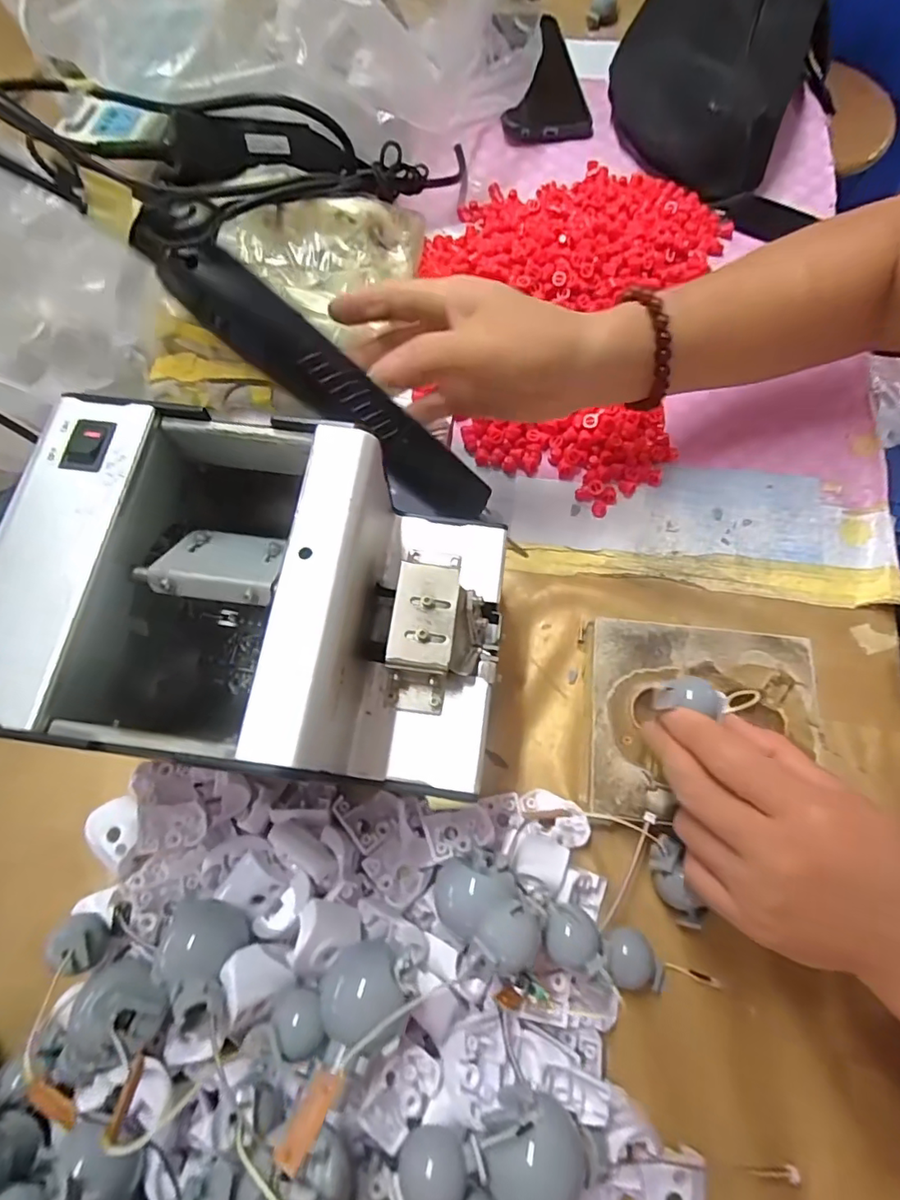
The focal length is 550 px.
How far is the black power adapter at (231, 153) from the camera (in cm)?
38.4
